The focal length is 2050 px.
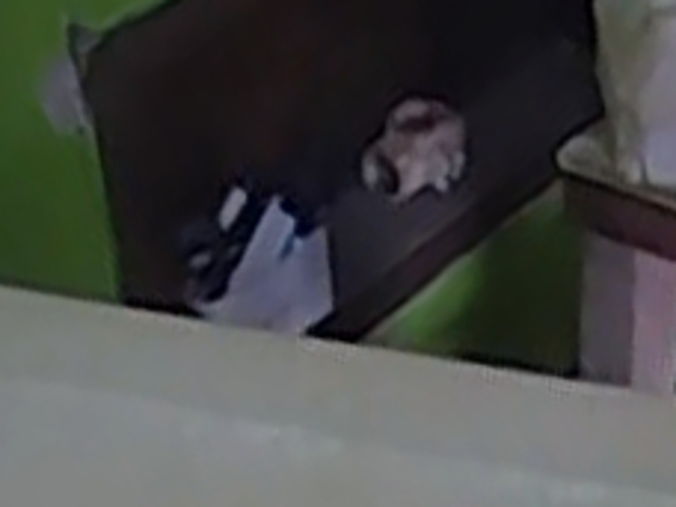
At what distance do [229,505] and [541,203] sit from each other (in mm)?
1059

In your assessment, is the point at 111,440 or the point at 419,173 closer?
the point at 111,440

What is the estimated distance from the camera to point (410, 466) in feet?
2.546

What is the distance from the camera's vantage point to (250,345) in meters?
0.842

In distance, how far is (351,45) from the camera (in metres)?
1.594

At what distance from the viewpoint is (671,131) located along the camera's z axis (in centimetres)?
110.7

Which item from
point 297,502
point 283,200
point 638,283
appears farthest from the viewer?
point 283,200

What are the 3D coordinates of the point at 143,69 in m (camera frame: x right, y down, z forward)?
(-0.131, -0.124, 1.384)

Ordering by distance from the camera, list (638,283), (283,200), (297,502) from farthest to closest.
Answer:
1. (283,200)
2. (638,283)
3. (297,502)

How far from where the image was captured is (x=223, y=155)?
1.526 m

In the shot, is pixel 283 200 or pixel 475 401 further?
pixel 283 200

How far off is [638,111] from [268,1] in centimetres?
42.6

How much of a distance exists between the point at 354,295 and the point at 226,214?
15.7 cm

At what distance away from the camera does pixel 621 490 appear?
29.89 inches

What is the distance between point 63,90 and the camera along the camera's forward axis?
131.7 centimetres

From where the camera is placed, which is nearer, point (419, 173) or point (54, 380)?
point (54, 380)

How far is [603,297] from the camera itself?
124.5 centimetres

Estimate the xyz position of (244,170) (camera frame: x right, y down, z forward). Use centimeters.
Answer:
(-7.1, -6.3, 155.1)

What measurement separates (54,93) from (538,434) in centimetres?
62.0

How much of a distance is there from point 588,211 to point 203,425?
1.235 feet

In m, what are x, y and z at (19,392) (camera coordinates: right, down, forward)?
(-0.129, 0.056, 0.825)

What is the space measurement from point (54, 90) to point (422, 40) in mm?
442

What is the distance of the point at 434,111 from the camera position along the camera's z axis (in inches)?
68.01
